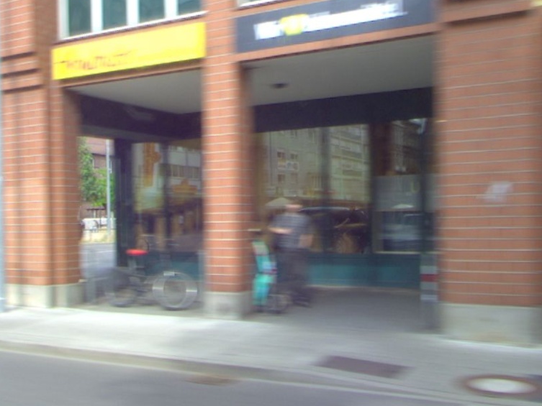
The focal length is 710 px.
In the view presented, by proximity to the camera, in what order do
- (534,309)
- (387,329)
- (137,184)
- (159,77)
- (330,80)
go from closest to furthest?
(534,309)
(387,329)
(159,77)
(330,80)
(137,184)

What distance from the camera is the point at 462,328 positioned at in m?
8.64

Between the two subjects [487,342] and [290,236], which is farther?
[290,236]

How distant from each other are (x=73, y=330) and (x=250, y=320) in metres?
2.51

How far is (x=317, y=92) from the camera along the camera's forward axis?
42.7 feet

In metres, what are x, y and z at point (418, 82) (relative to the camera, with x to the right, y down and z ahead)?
(2.48, -1.97, 12.39)

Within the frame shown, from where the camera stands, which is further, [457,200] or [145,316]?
[145,316]

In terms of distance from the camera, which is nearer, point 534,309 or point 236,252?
point 534,309

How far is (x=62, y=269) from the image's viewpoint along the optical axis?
11.8m

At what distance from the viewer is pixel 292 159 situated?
14.3 m

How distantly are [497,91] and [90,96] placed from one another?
723 cm

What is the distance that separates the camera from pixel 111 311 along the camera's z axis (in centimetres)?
1133

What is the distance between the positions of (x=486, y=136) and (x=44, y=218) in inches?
281

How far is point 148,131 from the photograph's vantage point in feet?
46.8

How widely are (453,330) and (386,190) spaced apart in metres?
5.07

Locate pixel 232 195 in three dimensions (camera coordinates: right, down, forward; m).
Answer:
(-0.58, -0.10, 10.31)

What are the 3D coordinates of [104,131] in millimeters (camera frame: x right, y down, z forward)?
(-3295, -1343, 13736)

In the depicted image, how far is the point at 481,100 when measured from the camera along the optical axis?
8585 millimetres

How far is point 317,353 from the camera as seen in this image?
8037 millimetres

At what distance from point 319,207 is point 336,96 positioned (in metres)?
2.07

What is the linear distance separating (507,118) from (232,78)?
12.7ft

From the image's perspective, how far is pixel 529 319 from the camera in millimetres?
8330

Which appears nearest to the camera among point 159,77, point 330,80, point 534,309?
point 534,309
